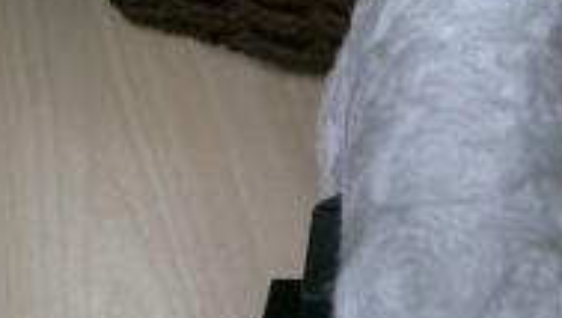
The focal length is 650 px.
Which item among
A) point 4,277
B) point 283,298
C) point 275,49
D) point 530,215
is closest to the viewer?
point 530,215

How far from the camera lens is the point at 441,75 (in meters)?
0.076

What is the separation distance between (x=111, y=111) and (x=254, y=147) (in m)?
0.047

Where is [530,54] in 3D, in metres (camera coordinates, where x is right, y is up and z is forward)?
(0.030, 0.013, 0.076)

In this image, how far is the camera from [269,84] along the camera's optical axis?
0.207 metres

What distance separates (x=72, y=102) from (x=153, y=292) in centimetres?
7.1

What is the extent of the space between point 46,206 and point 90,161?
0.018 meters

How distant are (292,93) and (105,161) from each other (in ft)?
0.195

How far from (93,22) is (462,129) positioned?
7.13 inches

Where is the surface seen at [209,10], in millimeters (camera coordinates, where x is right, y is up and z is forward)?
(-21, 44, 199)

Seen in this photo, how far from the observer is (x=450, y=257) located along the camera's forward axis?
0.065 meters

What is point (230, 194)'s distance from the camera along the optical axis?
0.186 meters

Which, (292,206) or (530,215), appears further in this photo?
(292,206)

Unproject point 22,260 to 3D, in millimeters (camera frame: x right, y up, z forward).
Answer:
(-69, -27, 180)

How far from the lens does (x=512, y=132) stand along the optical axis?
7.1 cm

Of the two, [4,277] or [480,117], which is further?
[4,277]

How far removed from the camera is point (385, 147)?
0.075 m

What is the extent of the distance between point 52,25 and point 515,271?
0.654 ft

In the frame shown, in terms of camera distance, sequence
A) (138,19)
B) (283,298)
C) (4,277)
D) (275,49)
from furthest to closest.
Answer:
(138,19), (275,49), (4,277), (283,298)

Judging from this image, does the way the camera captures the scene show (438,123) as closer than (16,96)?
Yes

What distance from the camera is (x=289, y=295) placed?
0.093 m

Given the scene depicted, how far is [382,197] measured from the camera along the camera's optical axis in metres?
0.072

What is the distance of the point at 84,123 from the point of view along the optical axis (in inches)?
8.05
